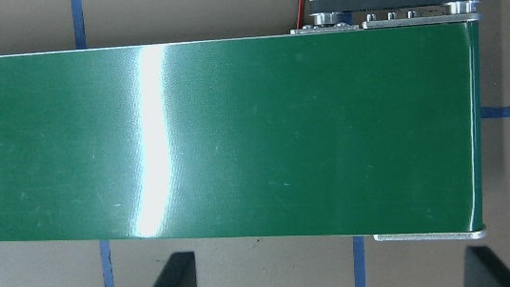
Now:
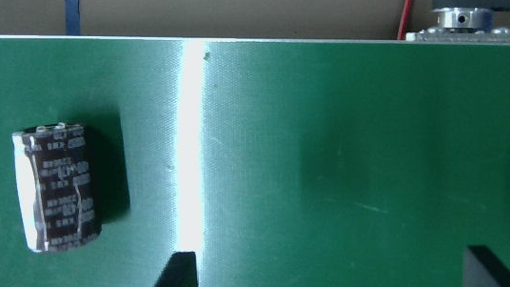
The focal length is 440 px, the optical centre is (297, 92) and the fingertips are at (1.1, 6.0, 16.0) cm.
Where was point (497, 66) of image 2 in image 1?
[340, 44]
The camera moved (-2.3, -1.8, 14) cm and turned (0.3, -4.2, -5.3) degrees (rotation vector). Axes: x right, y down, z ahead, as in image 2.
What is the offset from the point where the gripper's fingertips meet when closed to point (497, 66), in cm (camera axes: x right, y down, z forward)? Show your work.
In image 1: (340, 44)
Lens distortion: small
Without the rotation = (340, 44) rotated by (-0.3, 4.2, 5.3) degrees = (377, 52)
Parallax in x = 377 - 497 = -120 px
Pixels from centre = 377 - 297 = 80 px
Depth = (focal length · move right - pixels from centre · move ahead) / parallax = (440 · (-2.3) - 80 · 14) / (-120) = (-1012 - 1120) / (-120) = -2132 / (-120) = 17.8 cm
Right of the camera = (x - centre x) · depth / focal length = (497 - 297) · 17.8 / 440 = 8.1 cm
Down from the camera = (y - centre y) · depth / focal length = (66 - 92) · 17.8 / 440 = -1.1 cm
From the fingertips = (right, down, depth) - fingertips = (8.1, -1.1, 17.8) - (1.1, 6.0, 16.0) = (7.0, -7.1, 1.8) cm
Between the fingers? no
